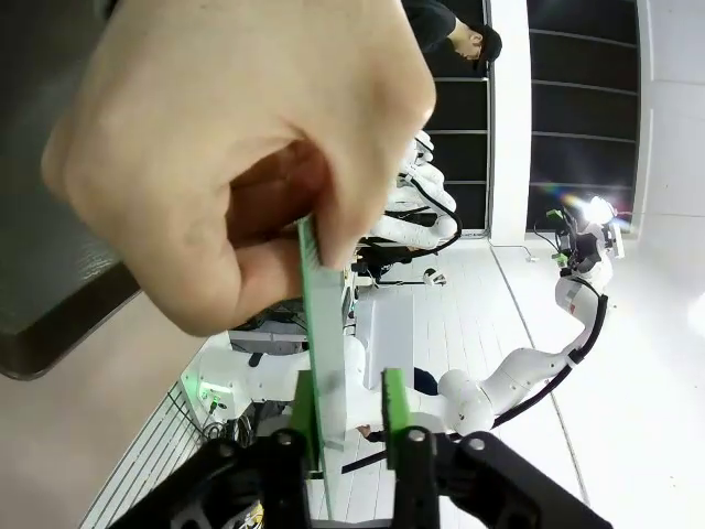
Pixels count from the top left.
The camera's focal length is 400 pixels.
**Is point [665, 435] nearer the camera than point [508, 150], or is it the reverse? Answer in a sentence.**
The nearer one is point [665, 435].

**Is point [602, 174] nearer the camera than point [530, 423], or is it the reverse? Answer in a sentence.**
The nearer one is point [530, 423].

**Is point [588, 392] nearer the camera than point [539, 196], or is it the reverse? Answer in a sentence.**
The nearer one is point [588, 392].

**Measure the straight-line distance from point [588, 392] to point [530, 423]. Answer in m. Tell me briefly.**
Just about 0.67 metres.

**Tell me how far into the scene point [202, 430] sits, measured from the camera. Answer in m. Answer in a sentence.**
It's 0.87 metres away.

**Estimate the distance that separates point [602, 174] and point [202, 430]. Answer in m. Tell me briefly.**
approx 6.61 metres

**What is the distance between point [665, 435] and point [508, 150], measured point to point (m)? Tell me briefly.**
About 4.76 metres, straight-line.

